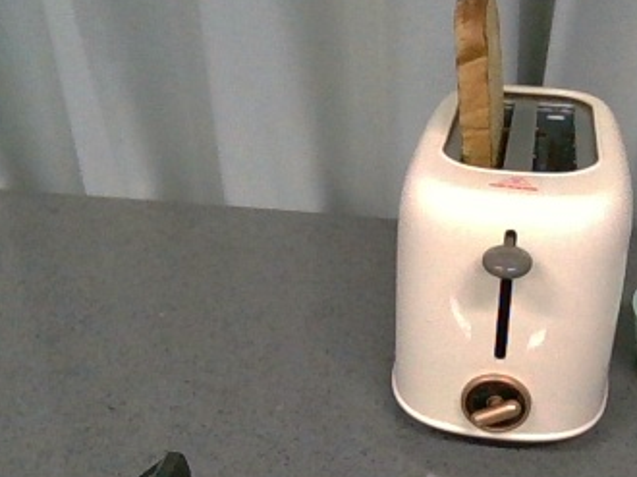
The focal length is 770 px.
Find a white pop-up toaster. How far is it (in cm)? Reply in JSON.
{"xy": [514, 250], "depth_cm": 36.8}
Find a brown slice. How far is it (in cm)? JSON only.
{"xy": [475, 18], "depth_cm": 41.5}
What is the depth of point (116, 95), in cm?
71.8
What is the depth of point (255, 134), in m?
0.72
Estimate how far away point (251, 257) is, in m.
0.68
